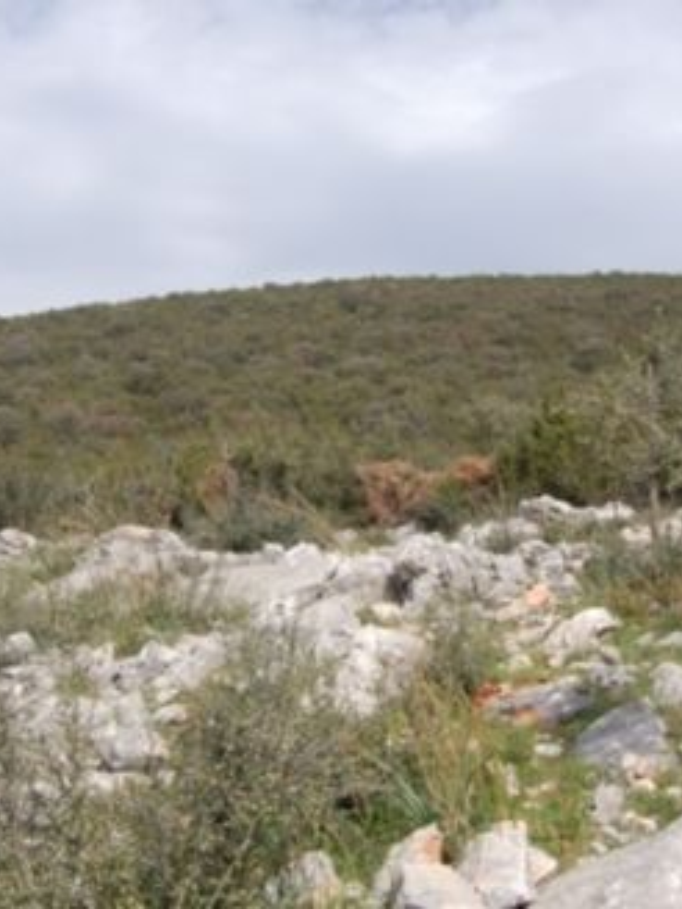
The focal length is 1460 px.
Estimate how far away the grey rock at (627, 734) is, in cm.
583.2
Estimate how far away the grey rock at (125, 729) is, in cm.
573.8
